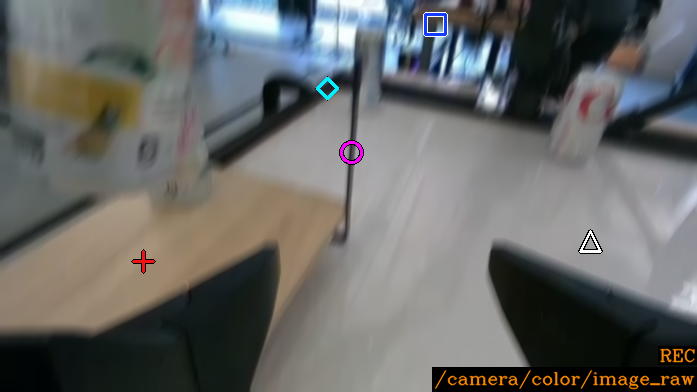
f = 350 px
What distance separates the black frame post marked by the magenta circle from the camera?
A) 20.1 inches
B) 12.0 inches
B
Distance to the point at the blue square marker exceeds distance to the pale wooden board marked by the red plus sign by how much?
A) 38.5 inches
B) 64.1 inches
B
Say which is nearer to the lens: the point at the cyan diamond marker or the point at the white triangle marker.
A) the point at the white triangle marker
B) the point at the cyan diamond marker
A
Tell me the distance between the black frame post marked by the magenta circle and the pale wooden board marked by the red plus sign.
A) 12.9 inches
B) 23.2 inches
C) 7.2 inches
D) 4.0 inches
C
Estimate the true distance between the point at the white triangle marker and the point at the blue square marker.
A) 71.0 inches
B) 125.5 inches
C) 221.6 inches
A
